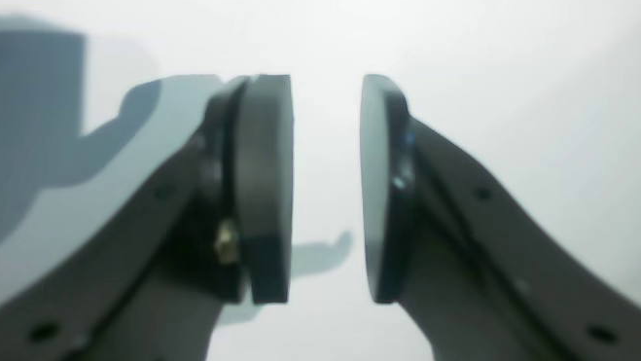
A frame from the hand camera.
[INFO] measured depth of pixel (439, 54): 185 millimetres.
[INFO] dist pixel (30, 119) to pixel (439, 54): 128 millimetres.
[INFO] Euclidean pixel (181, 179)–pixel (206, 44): 75 millimetres.
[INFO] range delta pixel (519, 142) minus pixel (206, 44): 71 millimetres.
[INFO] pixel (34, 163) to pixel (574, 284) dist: 135 millimetres.
